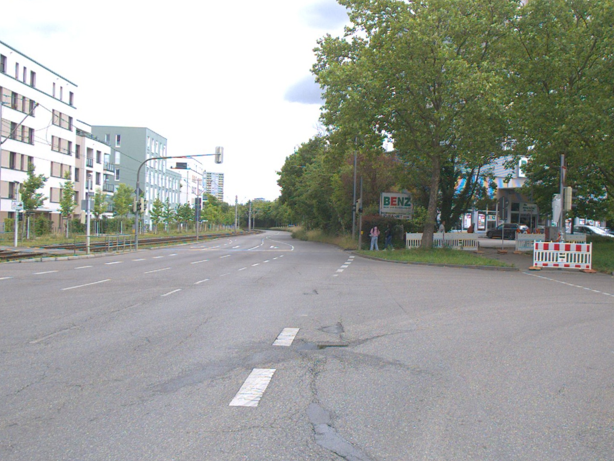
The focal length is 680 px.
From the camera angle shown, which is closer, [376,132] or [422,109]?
[422,109]

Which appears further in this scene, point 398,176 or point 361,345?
point 398,176

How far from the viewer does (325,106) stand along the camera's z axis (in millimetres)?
35777

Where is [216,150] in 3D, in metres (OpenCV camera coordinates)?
(-5.74, -4.82, 43.57)

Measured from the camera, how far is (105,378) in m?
6.72

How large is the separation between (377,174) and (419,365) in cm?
4311

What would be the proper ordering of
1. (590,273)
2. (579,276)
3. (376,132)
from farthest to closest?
(376,132), (590,273), (579,276)

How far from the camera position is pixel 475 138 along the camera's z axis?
3663cm

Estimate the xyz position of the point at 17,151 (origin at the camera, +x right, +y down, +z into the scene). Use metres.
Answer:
(-29.41, -7.67, 70.69)

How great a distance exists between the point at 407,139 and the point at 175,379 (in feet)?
108

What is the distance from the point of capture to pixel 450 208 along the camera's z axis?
43.5 meters

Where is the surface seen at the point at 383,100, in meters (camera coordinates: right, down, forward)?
(3.92, -6.32, 34.68)

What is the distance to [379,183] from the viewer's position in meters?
51.6

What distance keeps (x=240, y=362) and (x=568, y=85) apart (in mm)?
31713

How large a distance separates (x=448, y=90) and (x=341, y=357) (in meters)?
30.2

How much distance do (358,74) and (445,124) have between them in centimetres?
529

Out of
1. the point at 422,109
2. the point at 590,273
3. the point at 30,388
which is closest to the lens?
the point at 30,388

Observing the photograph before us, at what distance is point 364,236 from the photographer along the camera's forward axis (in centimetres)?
4385

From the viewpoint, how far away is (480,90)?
94.3ft

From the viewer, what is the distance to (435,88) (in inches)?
1397

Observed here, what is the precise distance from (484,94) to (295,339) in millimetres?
22512

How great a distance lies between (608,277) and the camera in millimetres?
22477

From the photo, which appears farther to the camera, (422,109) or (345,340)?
(422,109)
